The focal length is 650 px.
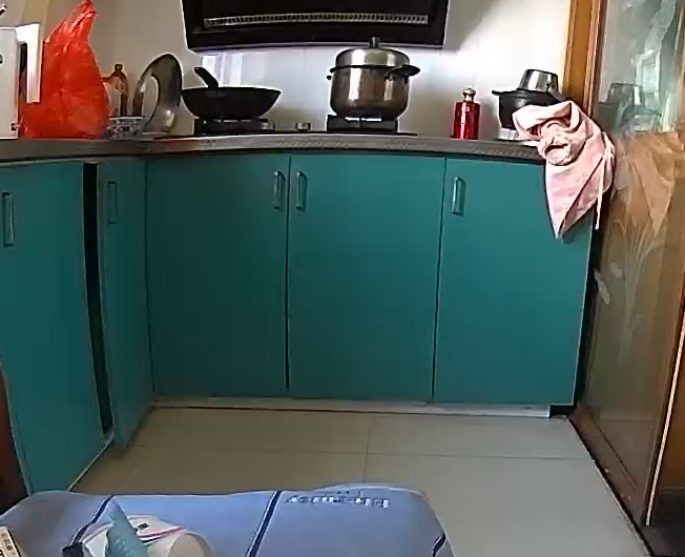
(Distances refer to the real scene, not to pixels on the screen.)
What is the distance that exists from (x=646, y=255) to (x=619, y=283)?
7.41 inches

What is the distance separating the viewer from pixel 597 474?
143.5 centimetres

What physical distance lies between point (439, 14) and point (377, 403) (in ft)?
4.162

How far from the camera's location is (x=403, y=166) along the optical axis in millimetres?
1703

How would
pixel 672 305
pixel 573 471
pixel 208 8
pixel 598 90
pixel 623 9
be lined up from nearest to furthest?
pixel 672 305 < pixel 573 471 < pixel 623 9 < pixel 598 90 < pixel 208 8

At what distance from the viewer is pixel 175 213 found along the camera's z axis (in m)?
1.772

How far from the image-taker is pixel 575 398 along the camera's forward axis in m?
1.769

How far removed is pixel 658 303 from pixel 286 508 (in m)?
1.011

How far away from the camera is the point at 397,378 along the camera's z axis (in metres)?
1.803

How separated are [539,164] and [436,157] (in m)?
0.273

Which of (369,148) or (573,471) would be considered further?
(369,148)

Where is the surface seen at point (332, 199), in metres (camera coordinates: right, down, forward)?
(-0.032, -0.212, 1.732)

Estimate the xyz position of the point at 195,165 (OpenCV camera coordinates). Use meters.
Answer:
(-0.410, -0.320, 1.749)

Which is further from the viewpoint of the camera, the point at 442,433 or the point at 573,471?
the point at 442,433

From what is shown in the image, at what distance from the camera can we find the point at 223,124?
1.921m

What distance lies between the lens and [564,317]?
1.731 metres

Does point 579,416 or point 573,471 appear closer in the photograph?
point 573,471

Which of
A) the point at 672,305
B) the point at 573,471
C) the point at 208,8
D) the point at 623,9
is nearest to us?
the point at 672,305

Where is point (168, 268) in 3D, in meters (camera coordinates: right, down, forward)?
(-0.493, -0.045, 1.796)

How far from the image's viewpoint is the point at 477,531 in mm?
1212

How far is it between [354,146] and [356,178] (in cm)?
8.5

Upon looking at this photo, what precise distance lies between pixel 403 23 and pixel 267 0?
1.501 ft

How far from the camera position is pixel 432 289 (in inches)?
68.93
